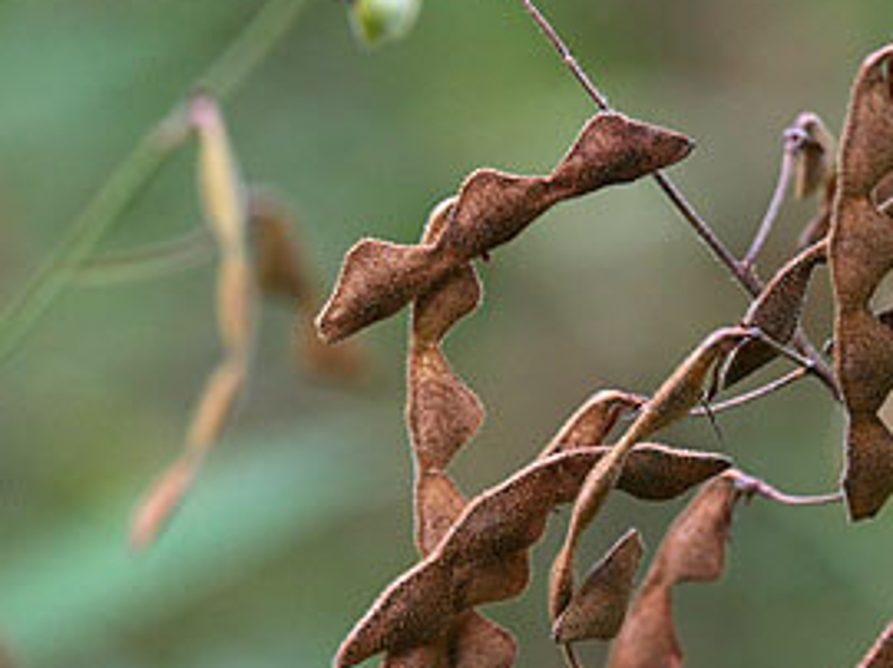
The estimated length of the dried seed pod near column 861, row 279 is 3.5 cm.
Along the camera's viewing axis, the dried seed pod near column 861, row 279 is 27.0 cm out.
